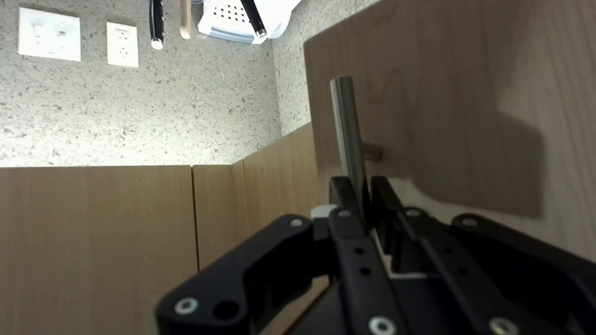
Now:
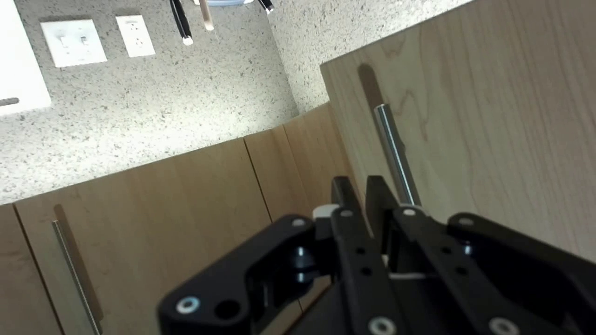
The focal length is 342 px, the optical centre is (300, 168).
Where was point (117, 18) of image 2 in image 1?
[108, 24]
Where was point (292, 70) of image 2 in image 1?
[286, 119]
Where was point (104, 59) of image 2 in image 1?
[77, 59]
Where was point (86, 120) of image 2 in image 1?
[31, 116]
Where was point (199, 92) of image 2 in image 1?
[176, 118]
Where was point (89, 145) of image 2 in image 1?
[22, 143]
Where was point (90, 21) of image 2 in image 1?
[77, 19]
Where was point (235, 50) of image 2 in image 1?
[230, 85]
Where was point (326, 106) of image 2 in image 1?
[290, 138]
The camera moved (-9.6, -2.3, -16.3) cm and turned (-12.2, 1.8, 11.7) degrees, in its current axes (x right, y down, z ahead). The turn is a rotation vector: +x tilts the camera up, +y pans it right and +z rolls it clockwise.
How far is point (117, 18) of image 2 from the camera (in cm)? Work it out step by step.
Match in image 1: (108, 24)
Lens distortion: small
Without the rotation = (108, 24) rotated by (12.2, -1.8, -11.7) degrees = (34, -24)
Parallax in x = 34 - 117 = -83 px
Pixels from centre = 34 - 300 = -266 px
Depth = (focal length × move right - pixels from centre × move ahead) / parallax = (342 × (-9.6) - (-266) × (-16.3)) / (-83) = (-3283.2 - 4335.8) / (-83) = -7619 / (-83) = 91.8 cm
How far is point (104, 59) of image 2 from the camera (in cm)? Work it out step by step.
Match in image 1: (77, 59)
Lens distortion: small
Without the rotation = (77, 59) rotated by (12.2, -1.8, -11.7) degrees = (14, 25)
Parallax in x = 14 - 104 = -90 px
Pixels from centre = 14 - 300 = -286 px
Depth = (focal length × move right - pixels from centre × move ahead) / parallax = (342 × (-9.6) - (-286) × (-16.3)) / (-90) = (-3283.2 - 4661.8) / (-90) = -7945 / (-90) = 88.3 cm
